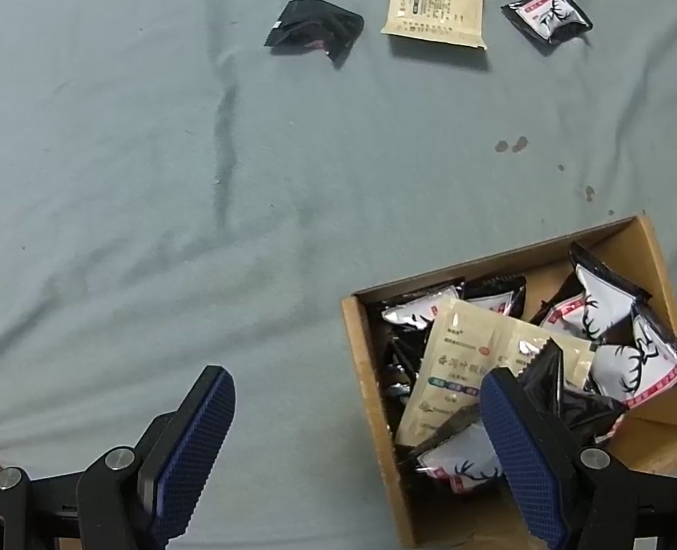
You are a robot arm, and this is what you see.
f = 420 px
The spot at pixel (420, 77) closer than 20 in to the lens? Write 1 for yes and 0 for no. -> 1
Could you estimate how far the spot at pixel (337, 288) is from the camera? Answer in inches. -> 12 in.
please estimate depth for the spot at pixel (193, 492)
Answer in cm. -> 8 cm.
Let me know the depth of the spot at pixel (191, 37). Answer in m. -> 0.34 m.
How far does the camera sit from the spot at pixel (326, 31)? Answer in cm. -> 32 cm.
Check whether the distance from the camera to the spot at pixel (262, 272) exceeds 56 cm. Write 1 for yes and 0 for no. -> 0
